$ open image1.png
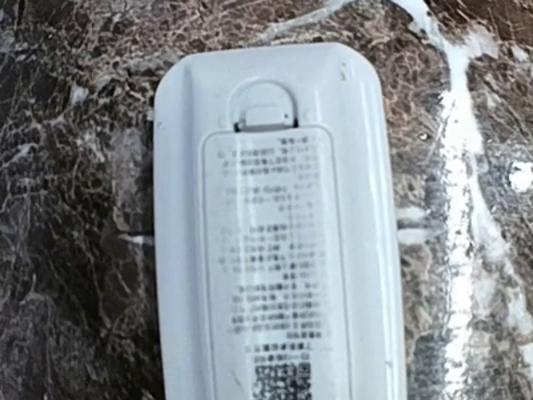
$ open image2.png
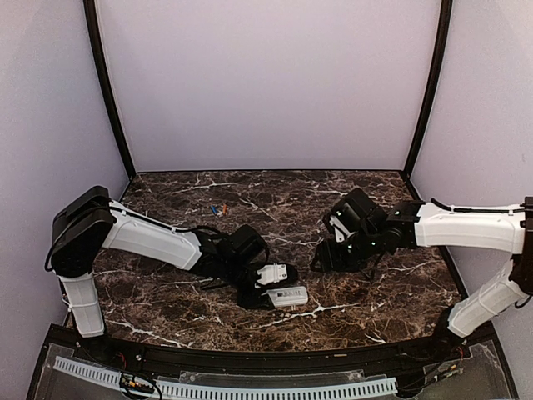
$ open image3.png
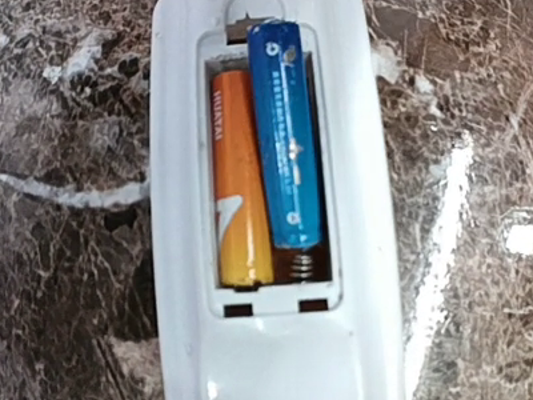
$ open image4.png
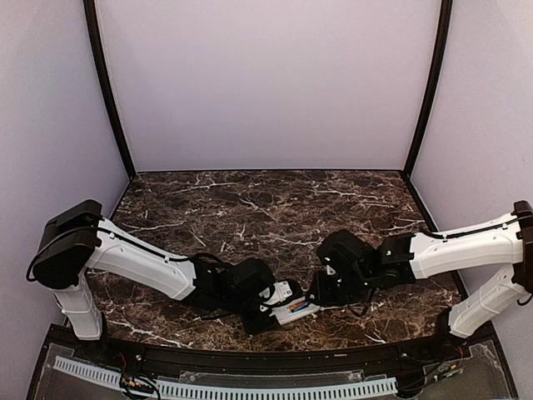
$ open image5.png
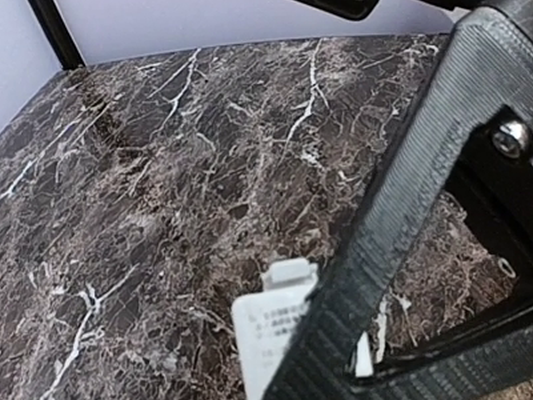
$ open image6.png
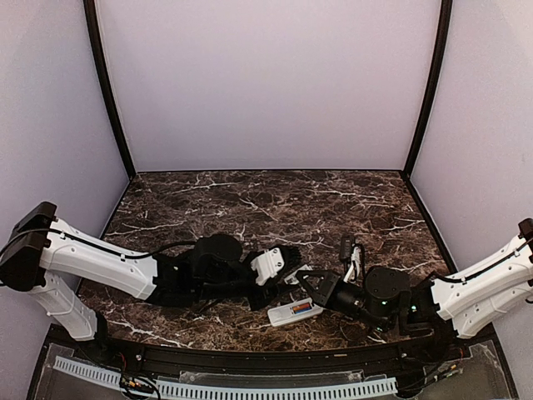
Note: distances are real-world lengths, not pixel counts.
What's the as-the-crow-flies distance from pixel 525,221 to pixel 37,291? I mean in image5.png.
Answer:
about 0.389 meters
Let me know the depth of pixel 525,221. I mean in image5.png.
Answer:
about 0.076 meters
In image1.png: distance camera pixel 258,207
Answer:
about 0.082 meters
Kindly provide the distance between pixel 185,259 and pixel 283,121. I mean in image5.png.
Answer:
about 0.169 meters
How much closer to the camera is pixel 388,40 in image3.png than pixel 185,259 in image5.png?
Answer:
0.233 meters
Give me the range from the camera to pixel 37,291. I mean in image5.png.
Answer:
about 0.364 meters
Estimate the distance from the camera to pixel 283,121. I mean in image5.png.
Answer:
about 0.436 meters
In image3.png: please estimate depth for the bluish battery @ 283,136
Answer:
about 0.085 meters
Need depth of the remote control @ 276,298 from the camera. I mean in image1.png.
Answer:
about 0.079 meters
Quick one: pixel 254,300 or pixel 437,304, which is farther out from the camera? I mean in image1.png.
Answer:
pixel 437,304
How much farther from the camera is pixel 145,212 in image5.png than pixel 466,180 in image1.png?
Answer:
0.293 meters
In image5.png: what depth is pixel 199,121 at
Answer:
about 0.478 meters
